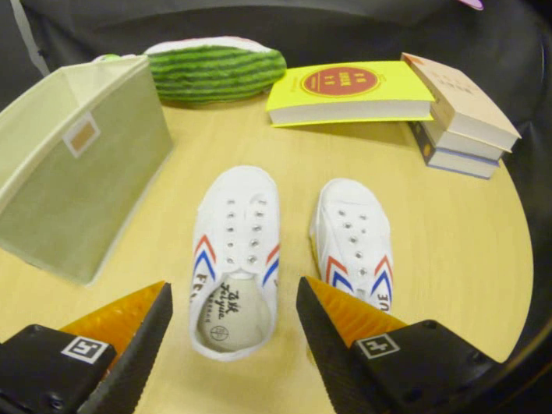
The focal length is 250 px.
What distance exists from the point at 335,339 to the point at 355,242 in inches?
6.16

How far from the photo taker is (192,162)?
1.142ft

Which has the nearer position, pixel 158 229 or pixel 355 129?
pixel 158 229

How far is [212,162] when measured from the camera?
35.1 centimetres

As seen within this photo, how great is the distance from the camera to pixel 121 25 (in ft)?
1.434

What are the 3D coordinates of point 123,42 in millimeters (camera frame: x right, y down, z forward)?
(-443, -578, 495)

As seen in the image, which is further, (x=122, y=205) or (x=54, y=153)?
(x=122, y=205)

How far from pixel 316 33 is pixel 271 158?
45.7 centimetres

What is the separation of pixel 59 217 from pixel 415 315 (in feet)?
1.322

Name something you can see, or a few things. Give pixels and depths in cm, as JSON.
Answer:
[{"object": "green striped cushion", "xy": [216, 69], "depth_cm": 34.8}, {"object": "yellow book", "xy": [349, 93], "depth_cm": 34.7}, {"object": "beige fabric storage box", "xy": [61, 168], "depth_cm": 16.4}]

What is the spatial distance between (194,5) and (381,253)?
29.08 inches

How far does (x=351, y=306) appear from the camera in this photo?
0.117 m

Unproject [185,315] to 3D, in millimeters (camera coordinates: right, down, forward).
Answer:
(-88, 132, 226)

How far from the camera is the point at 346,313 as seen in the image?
0.364 feet

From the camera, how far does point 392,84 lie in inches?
13.10

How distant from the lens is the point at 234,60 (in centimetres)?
34.5

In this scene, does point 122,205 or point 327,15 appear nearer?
point 122,205

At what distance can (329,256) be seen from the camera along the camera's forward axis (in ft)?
0.766
